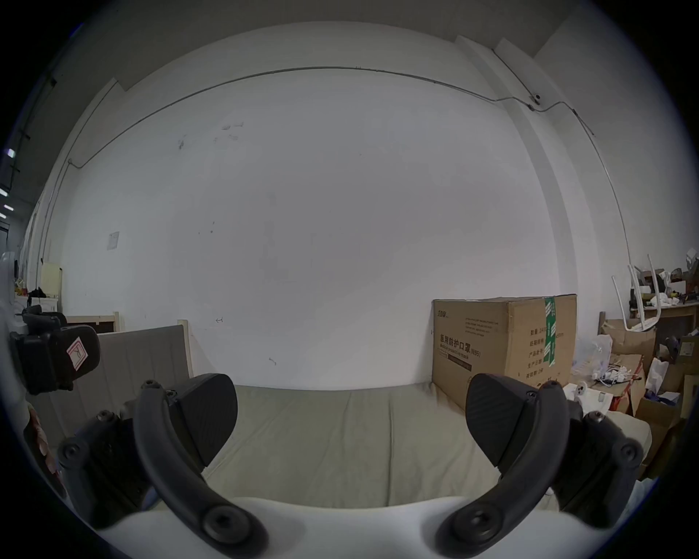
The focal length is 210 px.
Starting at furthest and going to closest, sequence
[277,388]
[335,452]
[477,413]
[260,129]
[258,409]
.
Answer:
[260,129]
[277,388]
[258,409]
[335,452]
[477,413]

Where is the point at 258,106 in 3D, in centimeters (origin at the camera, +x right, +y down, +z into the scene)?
(-74.5, -141.5, 118.9)

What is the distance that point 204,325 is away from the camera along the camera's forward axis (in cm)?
104.2

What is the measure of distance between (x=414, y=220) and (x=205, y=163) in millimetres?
1531

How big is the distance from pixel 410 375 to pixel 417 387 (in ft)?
0.28

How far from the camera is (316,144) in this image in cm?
117.4

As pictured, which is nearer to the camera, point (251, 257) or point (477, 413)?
point (477, 413)

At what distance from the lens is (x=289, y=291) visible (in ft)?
3.60

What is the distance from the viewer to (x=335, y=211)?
1.15 meters

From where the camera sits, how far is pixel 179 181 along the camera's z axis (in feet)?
3.58

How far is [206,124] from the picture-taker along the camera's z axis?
114.2cm

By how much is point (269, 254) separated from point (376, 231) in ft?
2.05

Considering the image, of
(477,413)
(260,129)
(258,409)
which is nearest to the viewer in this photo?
(477,413)

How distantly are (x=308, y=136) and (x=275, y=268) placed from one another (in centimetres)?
92.4

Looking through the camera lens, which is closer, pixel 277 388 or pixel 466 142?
pixel 277 388

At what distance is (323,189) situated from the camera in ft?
3.78

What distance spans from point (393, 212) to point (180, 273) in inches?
55.47

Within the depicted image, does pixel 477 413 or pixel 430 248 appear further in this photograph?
pixel 430 248

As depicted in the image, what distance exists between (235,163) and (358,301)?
1.24 metres

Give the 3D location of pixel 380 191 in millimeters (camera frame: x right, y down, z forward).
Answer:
(186, -529, 1166)

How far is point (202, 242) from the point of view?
1.08 metres

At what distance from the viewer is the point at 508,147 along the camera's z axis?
123.2 cm

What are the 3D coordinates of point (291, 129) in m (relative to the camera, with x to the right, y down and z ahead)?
(-0.411, -1.070, 1.178)
